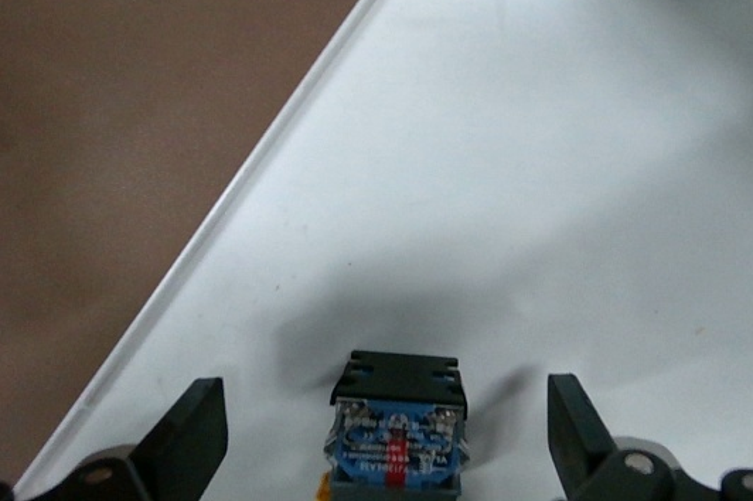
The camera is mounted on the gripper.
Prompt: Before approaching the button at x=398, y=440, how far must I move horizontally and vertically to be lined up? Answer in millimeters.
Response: Right by 4 mm; down by 10 mm

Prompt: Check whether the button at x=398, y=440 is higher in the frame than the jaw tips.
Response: No

